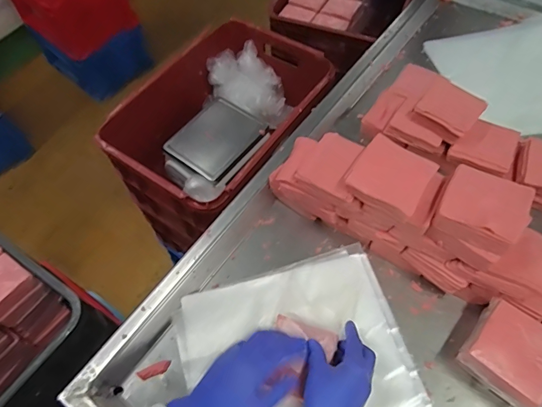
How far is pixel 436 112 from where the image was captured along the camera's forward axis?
2.137ft

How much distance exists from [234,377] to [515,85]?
0.761 metres

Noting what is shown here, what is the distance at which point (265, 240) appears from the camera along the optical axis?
642 mm

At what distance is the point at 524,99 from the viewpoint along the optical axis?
767mm

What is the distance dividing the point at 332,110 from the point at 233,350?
0.484 meters

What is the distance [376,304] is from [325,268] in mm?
90

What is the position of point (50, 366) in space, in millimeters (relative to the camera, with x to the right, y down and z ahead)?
(-388, 286, 701)

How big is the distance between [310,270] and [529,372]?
0.294 m

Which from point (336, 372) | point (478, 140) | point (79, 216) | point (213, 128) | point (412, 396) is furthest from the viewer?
point (79, 216)

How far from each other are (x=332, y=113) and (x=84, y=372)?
589 millimetres

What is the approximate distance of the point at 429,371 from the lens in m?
0.529

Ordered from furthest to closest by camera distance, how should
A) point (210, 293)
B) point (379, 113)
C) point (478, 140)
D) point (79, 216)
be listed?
point (79, 216) → point (379, 113) → point (478, 140) → point (210, 293)

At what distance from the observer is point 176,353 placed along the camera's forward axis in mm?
553

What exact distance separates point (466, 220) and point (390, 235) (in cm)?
11.5

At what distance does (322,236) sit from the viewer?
2.111ft

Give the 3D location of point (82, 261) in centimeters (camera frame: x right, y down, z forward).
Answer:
(-79.9, 24.3, 168.4)

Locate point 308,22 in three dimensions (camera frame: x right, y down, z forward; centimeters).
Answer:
(10.7, -50.7, 111.9)

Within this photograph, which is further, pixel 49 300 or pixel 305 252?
pixel 49 300

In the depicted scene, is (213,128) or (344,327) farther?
(213,128)

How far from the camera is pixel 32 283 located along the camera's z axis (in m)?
0.738

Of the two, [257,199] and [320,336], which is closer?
[320,336]

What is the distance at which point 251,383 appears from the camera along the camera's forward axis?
0.448 meters

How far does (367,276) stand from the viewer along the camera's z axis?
0.602m
